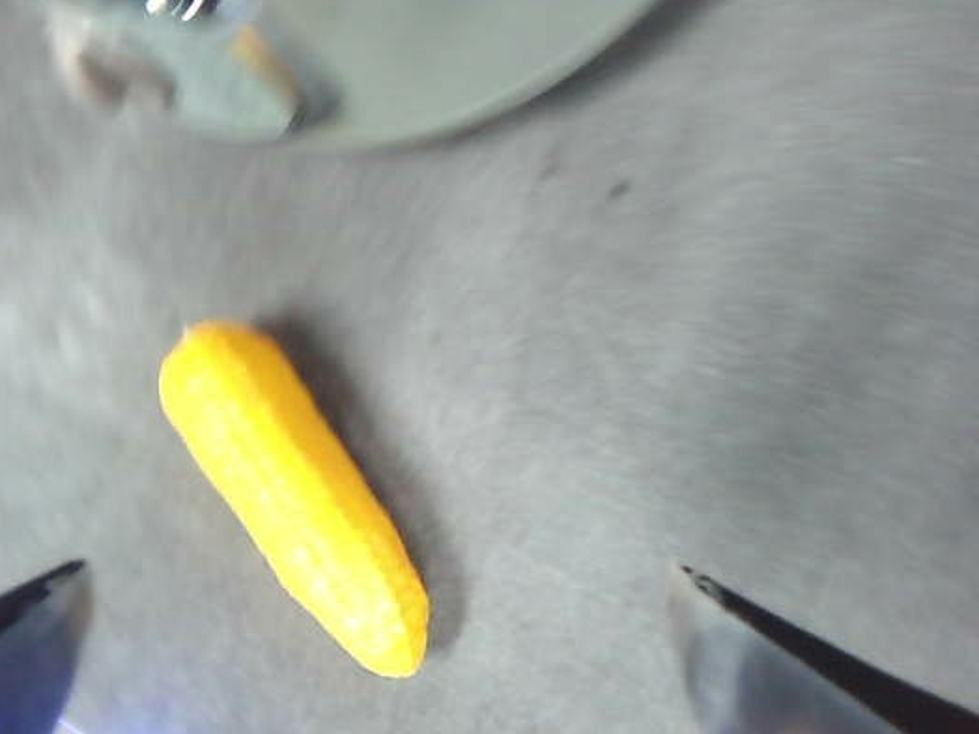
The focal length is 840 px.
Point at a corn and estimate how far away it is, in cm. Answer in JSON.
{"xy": [241, 409], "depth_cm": 27.1}
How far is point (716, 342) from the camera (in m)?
0.25
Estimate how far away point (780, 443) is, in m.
0.24
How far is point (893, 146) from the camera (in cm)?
24.2
